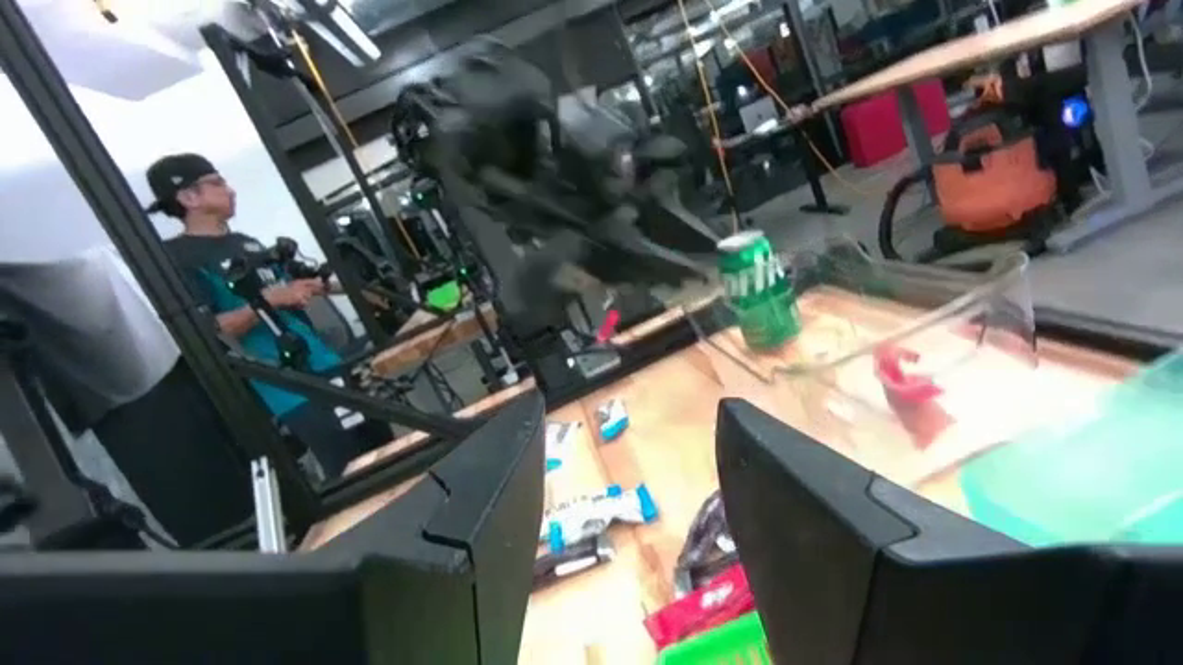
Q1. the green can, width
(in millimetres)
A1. 65 mm.

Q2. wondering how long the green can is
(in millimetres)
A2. 126 mm.

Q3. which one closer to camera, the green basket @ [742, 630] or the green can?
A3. The green basket.

